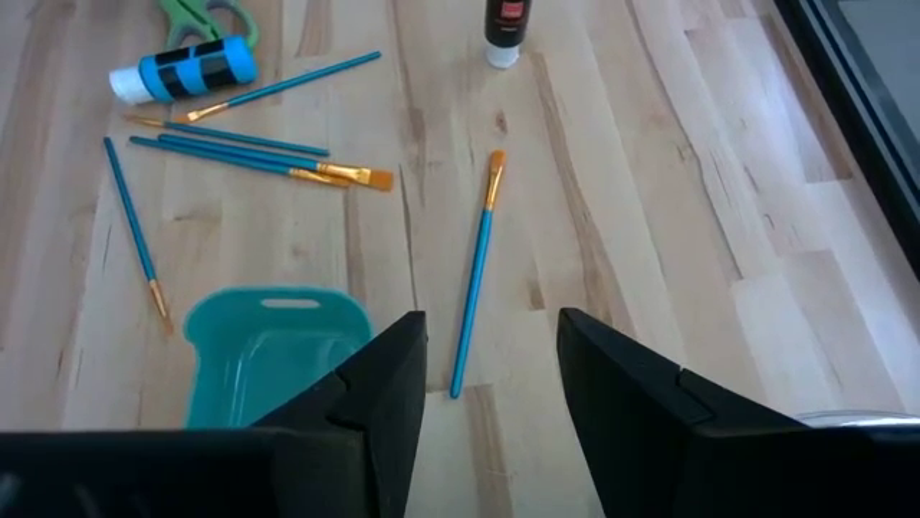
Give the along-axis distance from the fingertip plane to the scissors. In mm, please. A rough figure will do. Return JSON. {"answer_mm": 346}
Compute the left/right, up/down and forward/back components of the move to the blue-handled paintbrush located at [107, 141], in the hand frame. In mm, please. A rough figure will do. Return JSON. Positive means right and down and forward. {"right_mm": -279, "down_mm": -12, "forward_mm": 266}
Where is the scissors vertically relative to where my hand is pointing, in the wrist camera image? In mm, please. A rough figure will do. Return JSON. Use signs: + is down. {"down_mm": -103}
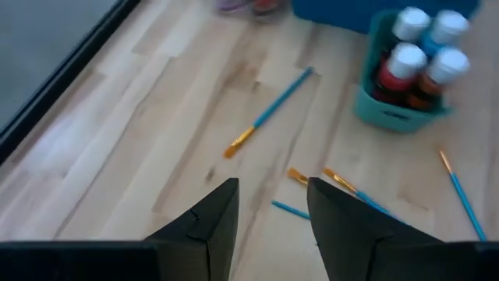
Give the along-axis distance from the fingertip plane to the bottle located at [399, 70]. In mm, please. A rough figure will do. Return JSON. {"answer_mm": 170}
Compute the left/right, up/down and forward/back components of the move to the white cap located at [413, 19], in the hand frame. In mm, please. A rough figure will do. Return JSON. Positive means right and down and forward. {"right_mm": 163, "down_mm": -89, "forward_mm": 201}
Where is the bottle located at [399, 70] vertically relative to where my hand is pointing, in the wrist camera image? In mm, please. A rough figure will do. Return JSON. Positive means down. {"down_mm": -37}
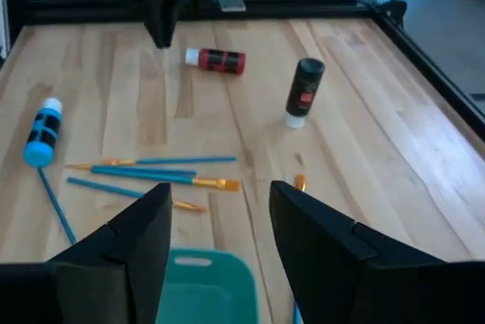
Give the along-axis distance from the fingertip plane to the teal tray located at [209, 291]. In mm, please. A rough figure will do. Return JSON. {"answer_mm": 138}
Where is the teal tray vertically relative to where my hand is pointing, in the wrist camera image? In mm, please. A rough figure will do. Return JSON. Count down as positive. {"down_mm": 180}
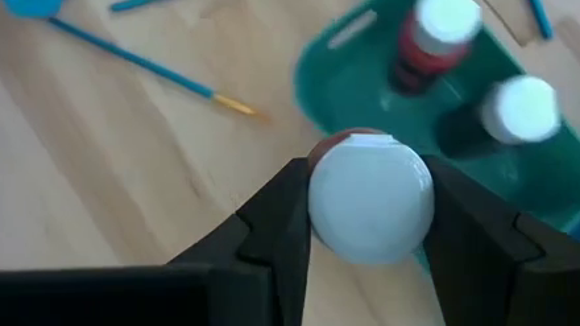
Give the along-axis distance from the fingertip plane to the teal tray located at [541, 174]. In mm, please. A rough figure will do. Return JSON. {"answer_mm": 127}
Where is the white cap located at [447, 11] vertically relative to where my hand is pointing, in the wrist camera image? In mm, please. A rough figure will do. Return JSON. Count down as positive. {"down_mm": -29}
